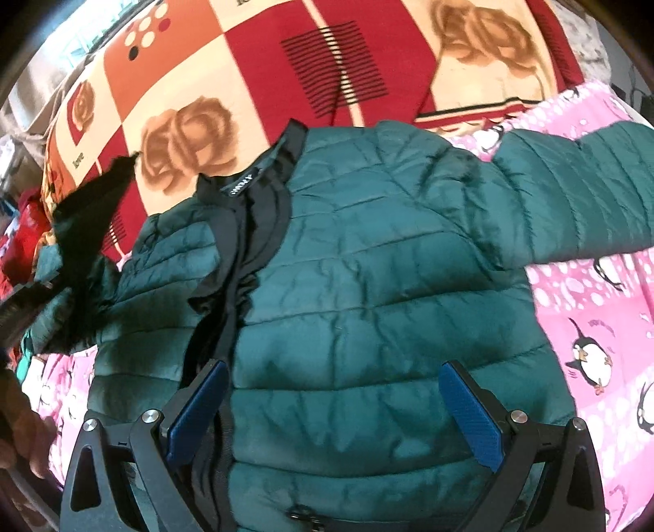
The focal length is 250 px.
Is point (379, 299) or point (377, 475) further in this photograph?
point (379, 299)

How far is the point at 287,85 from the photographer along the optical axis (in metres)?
0.246

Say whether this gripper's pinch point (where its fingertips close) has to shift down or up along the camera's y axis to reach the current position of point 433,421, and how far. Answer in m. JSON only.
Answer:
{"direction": "down", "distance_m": 0.027}

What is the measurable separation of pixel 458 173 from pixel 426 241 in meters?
0.081

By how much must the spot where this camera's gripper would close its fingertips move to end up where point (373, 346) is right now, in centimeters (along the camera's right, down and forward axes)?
(2.4, -0.5, 0.8)

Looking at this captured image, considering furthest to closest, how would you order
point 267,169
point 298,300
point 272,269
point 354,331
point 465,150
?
point 267,169
point 465,150
point 272,269
point 298,300
point 354,331

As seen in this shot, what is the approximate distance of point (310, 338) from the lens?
15.0 cm

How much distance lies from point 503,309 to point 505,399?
0.176ft

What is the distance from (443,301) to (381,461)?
0.317ft

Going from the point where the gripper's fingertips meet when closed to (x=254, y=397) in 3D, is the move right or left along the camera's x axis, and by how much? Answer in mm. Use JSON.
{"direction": "left", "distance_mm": 46}

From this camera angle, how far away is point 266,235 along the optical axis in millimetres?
216

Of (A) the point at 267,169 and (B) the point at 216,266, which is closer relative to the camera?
(B) the point at 216,266

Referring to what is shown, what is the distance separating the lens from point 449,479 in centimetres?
8.4

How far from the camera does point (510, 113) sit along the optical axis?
209 millimetres

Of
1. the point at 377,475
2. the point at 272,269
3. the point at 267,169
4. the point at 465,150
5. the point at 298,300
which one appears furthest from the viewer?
the point at 267,169

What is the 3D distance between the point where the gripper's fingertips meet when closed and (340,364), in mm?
9

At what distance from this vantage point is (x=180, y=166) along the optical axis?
12.15 inches

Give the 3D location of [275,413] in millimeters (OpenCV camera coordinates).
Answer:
(-30, 68, 127)

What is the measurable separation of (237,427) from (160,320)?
0.136 metres

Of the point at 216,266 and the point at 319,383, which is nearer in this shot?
the point at 319,383

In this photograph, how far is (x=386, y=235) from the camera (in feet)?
0.592

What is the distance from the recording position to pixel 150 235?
0.303 meters

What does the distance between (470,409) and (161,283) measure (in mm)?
282

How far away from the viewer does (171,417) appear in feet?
0.209

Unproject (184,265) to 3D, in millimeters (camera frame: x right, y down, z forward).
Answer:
(-152, -26, 232)

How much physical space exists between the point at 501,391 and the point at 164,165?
483 mm

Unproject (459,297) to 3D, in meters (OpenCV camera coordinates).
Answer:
(0.079, 0.004, 0.138)
